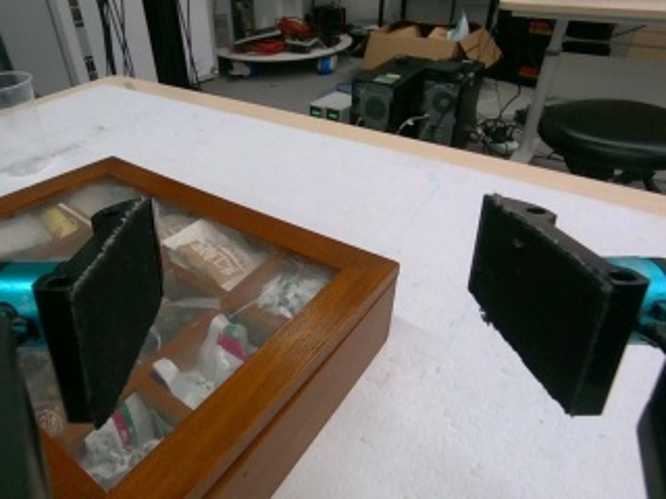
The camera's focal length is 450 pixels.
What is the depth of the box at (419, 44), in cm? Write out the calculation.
True span ≈ 65.4 cm
Endpoints: (369, 44), (494, 44)
Span in pixels = 494 − 369 = 125 px
Distance = focal length × true span / span in pixels = 450 × 65.4 / 125 = 235.4 cm
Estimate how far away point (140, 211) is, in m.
0.10
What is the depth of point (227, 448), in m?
0.17
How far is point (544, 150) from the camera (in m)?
1.81
